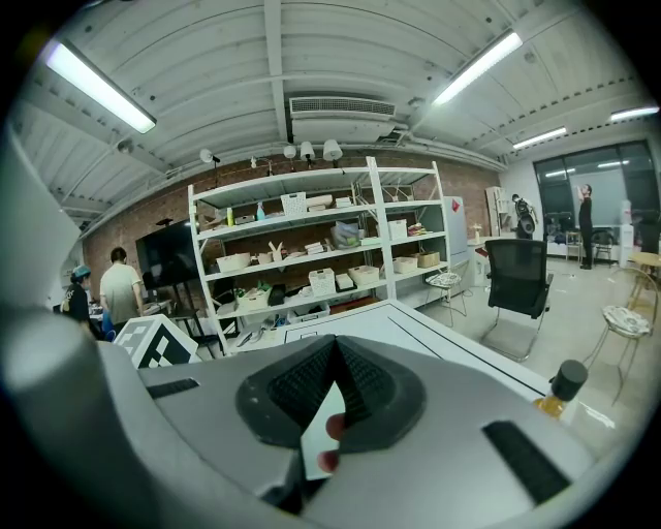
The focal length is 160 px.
quick check: pixel <289, 259> or pixel <298, 273> closer to cam?
Answer:
pixel <289, 259>
From the camera, how far is pixel <442, 325> in m?
Answer:
0.46 m
camera to pixel <290, 207> distance pls
I need it in m.
Answer:
1.52 m
Pixel <244, 168> — depth in m?
Answer:
1.93 m
Estimate the camera's range to pixel <344, 162>. I need it in m.
Answer:
2.19 m
Depth to pixel <296, 231>, please. I need it in m.
Answer:
2.15 m
